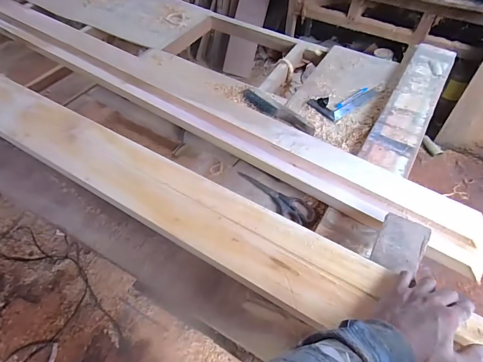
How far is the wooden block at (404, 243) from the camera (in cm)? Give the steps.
Opposite edges: (412, 220), (392, 271)
True size ≈ 9.1 cm
Apparent size = √((412 - 392)² + (271 - 220)²) = 55 px
Focal length ≈ 330 px
Depth = focal length × true size / apparent size = 330 × 9.1 / 55 = 54.6 cm
